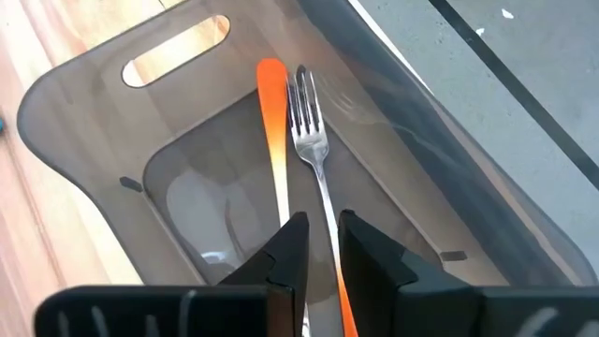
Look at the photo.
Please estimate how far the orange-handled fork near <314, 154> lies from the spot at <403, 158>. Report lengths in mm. 61 mm
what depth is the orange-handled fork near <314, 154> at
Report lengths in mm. 191 mm
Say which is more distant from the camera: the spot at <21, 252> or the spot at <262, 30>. the spot at <262, 30>
